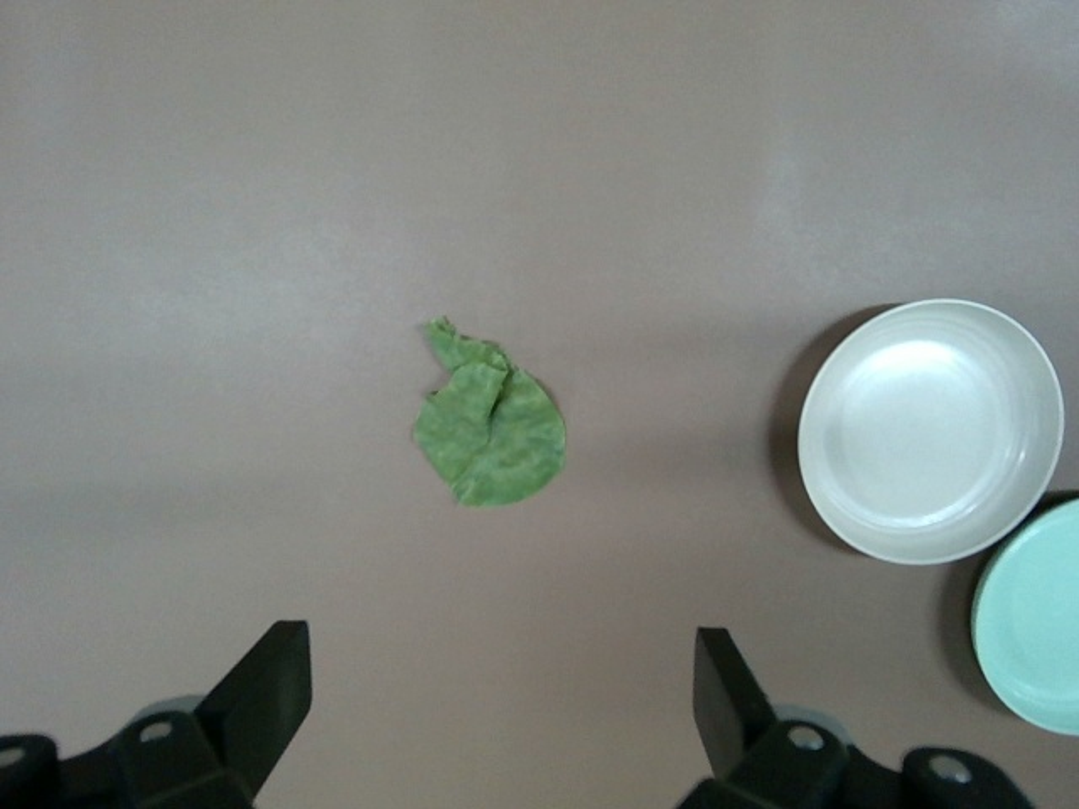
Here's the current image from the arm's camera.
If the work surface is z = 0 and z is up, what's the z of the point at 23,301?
0.000 m
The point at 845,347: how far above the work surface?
0.020 m
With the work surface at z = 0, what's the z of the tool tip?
0.330 m
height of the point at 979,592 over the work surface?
0.023 m
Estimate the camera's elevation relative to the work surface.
0.484 m
